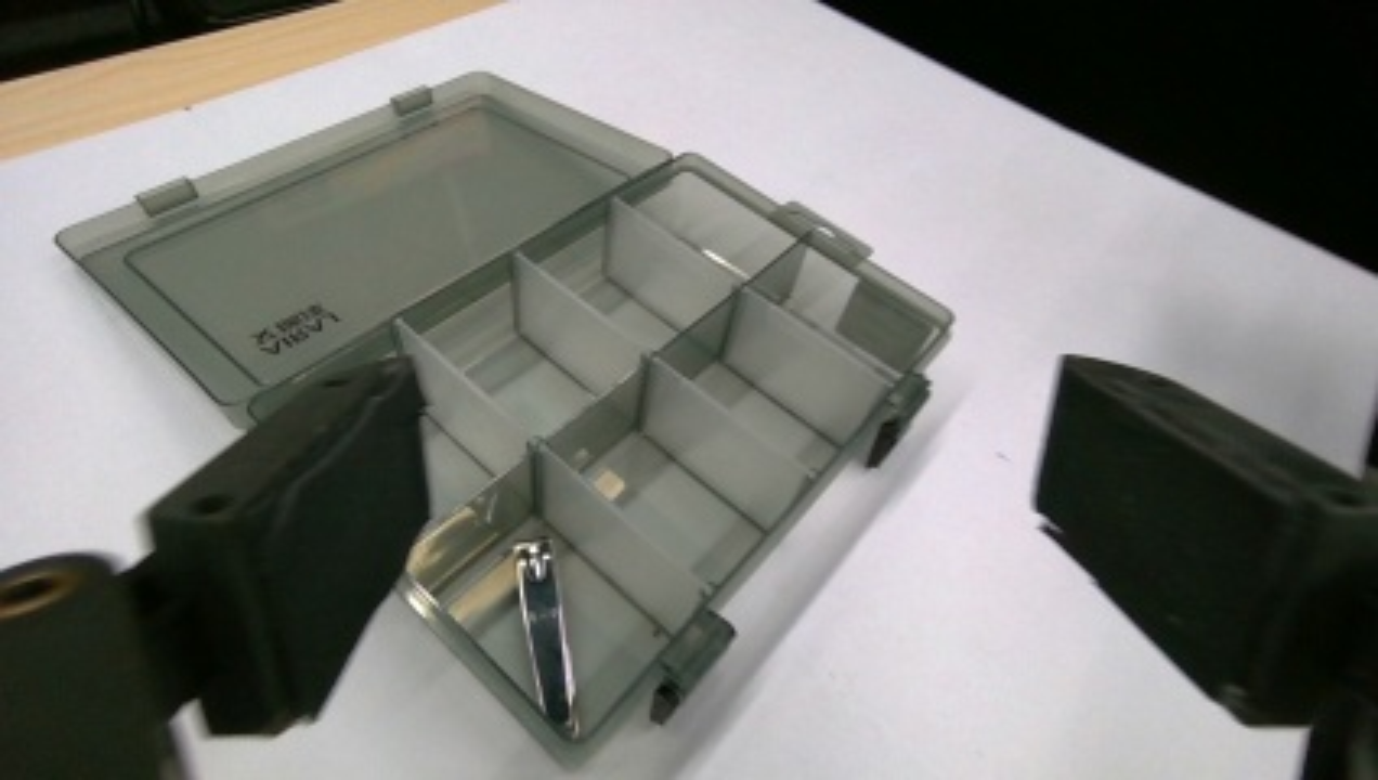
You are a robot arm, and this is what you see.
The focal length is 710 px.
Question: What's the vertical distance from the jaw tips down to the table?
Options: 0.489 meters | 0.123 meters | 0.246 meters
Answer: 0.123 meters

